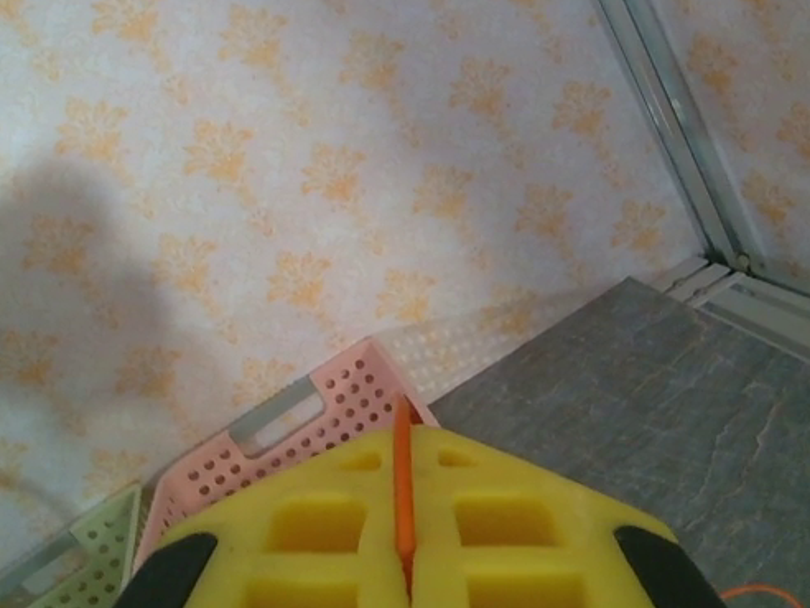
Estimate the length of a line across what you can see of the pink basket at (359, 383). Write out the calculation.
True span ≈ 21.7 cm
Edge pixels: (151, 501), (404, 380)
Span in the image = sqrt((404 - 151)^2 + (501 - 380)^2) = 280 px
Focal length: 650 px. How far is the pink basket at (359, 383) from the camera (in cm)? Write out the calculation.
Depth = focal length * true span / span in the image = 650 * 21.7 / 280 = 50.4 cm
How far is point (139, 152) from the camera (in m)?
0.499
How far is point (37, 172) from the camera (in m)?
0.487
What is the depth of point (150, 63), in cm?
49.1
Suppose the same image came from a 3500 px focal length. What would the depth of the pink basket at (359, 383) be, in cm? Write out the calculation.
Depth = focal length * true span / span in the image = 3500 * 21.7 / 280 = 271.2 cm
